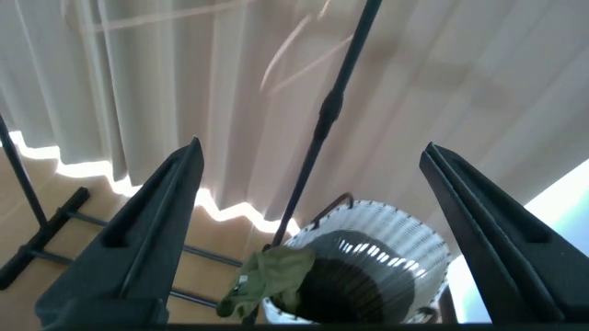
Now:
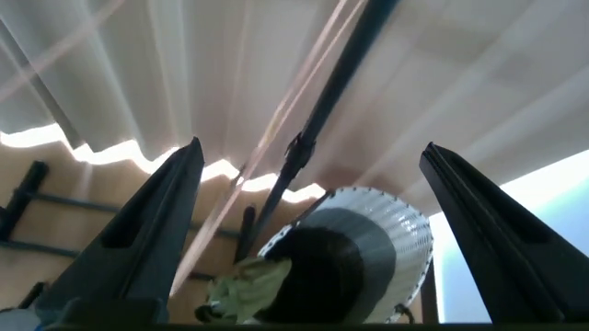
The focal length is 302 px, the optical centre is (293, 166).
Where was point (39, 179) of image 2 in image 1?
[80, 202]
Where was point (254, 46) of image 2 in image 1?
[285, 82]
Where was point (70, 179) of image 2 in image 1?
[105, 206]
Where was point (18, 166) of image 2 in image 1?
[66, 191]
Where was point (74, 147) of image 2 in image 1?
[116, 180]
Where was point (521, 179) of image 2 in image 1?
[527, 207]
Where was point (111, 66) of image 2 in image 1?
[171, 98]
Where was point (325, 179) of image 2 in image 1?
hidden
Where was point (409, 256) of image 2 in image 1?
[427, 276]
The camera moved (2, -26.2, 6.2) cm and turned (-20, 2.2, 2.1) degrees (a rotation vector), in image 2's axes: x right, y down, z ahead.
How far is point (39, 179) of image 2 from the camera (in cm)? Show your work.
In image 1: (80, 202)
Lens distortion: small
With the camera's turn undone = (80, 202) rotated by (20, -2.2, -2.1) degrees = (58, 103)
Disparity in y = 103 − 179 = -76 px
Pixels from centre = 103 − 166 = -63 px
Depth = (focal length × move down − pixels from centre × move ahead) ÷ disparity = (302 × (-26.2) − (-63) × 6.2) ÷ (-76) = (-7912.4 − (-390.6)) ÷ (-76) = -7521.8 ÷ (-76) = 99.0 cm
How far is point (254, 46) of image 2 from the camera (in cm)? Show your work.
In image 1: (285, 82)
Lens distortion: small
With the camera's turn undone = (285, 82) rotated by (20, -2.2, -2.1) degrees = (265, -49)
Disparity in y = -49 − 46 = -95 px
Pixels from centre = -49 − 166 = -215 px
Depth = (focal length × move down − pixels from centre × move ahead) ÷ disparity = (302 × (-26.2) − (-215) × 6.2) ÷ (-95) = (-7912.4 − (-1333)) ÷ (-95) = -6579.4 ÷ (-95) = 69.3 cm
